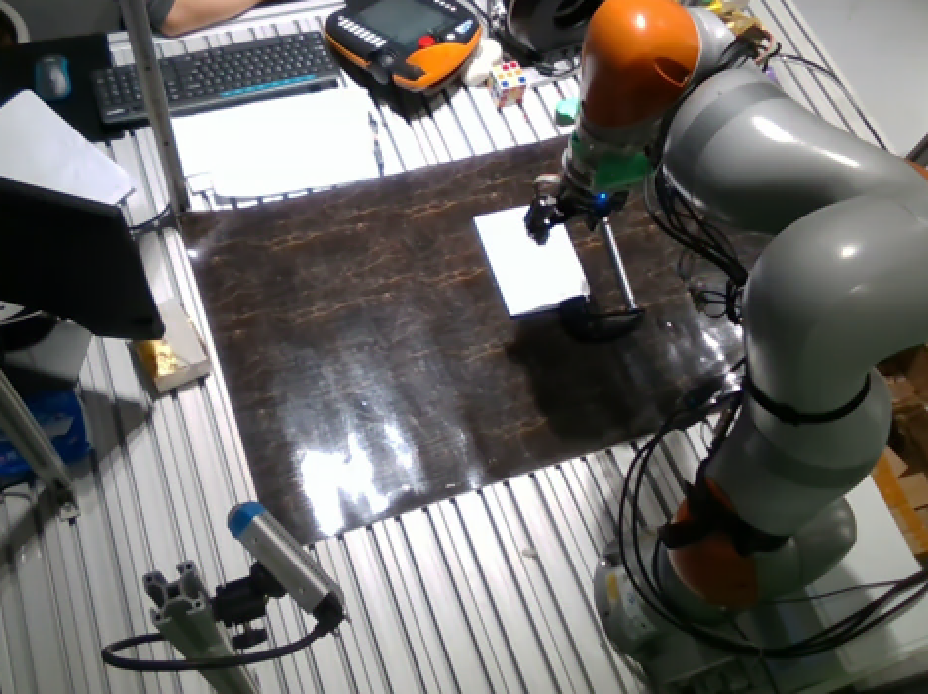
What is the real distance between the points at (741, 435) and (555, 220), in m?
0.469
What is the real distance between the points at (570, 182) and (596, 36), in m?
0.251
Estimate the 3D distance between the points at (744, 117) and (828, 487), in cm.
35.9
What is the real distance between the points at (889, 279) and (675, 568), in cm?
42.2
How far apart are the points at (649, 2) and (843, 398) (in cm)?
46.5
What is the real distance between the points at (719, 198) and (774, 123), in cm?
8.2
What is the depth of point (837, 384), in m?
0.751
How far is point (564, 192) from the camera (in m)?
1.224
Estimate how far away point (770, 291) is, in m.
0.729
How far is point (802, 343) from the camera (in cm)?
72.0
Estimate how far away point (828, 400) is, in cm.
76.7
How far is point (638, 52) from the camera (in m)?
0.945
